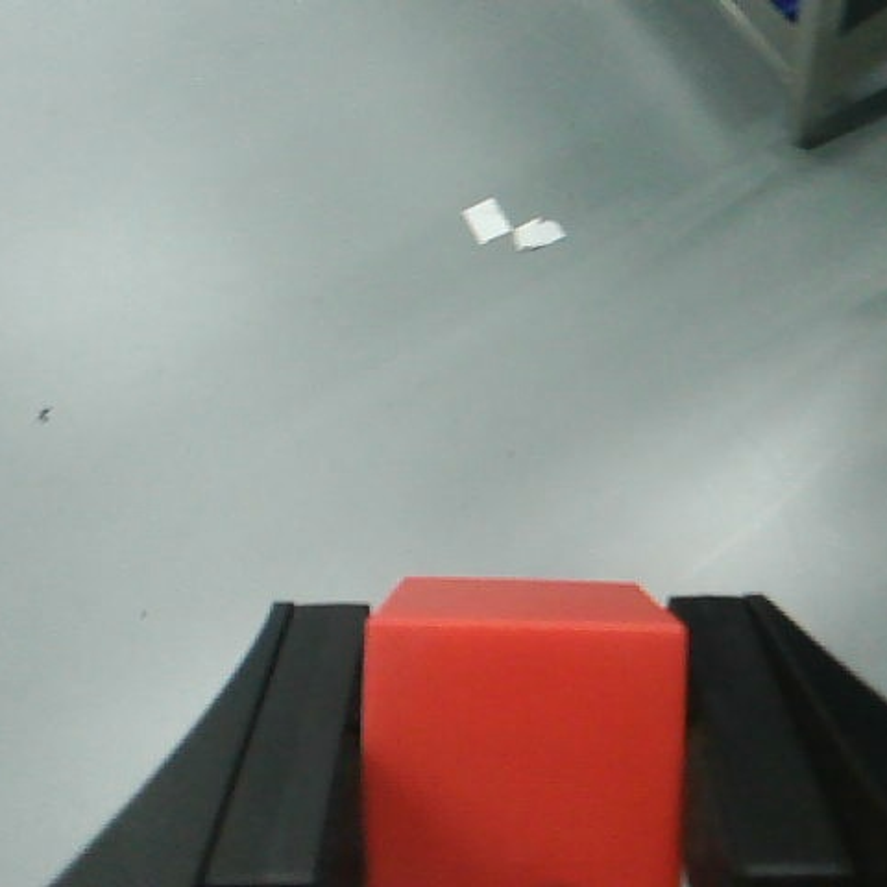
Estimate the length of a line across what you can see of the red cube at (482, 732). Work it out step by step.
True size ≈ 3.3 cm
Endpoints: (363, 732), (682, 732)
Size in pixels = 682 − 363 = 319 px
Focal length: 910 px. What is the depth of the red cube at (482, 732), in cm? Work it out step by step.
Distance = focal length × true size ÷ size in pixels = 910 × 3.3 ÷ 319 = 9.4 cm
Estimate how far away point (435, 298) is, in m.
1.230
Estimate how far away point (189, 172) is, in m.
1.525
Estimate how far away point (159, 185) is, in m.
1.527
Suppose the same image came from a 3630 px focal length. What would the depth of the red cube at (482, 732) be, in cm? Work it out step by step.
Distance = focal length × true size ÷ size in pixels = 3630 × 3.3 ÷ 319 = 37.6 cm
